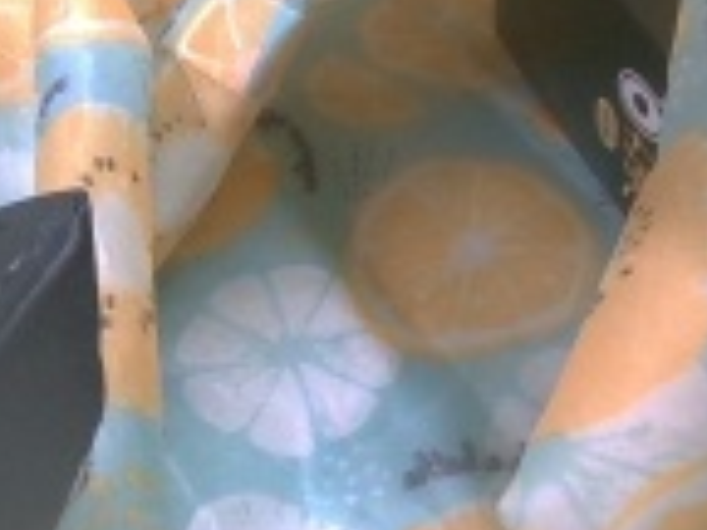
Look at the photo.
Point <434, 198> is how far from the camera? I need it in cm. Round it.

23 centimeters.

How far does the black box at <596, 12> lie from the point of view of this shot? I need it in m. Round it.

0.20 meters.

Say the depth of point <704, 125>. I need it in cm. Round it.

15 centimeters.

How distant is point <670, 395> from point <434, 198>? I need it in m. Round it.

0.10 meters.

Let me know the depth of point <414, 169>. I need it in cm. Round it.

24 centimeters.

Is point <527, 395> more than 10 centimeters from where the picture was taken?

Yep.

